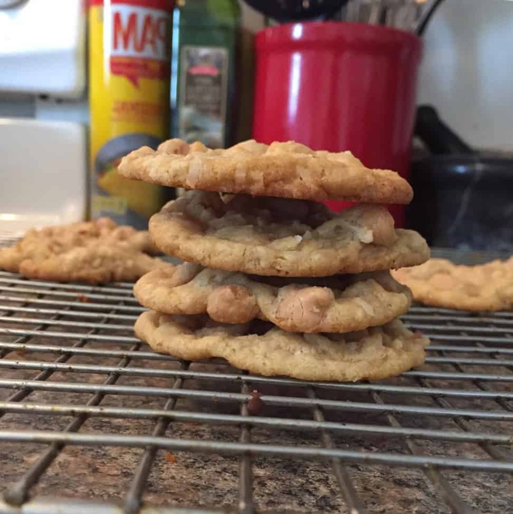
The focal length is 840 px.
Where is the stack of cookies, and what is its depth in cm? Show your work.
Position in the image: (277, 262)
Edge pixels: (119, 169), (427, 340)
Apparent size = sqrt((427 - 119)^2 + (340 - 169)^2) = 352 px
Actual size ≈ 9.2 cm
Distance from the camera = focal length * actual size / apparent size = 840 * 9.2 / 352 = 22.0 cm
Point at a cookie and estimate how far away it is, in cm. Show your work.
Position in the image: (265, 171)
Edge pixels: (122, 160), (409, 186)
Apparent size = sqrt((409 - 122)^2 + (186 - 160)^2) = 288 px
Actual size ≈ 7.3 cm
Distance from the camera = focal length * actual size / apparent size = 840 * 7.3 / 288 = 21.3 cm
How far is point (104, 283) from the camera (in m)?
0.296
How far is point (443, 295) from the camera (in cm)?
28.8
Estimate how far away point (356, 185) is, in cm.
21.0
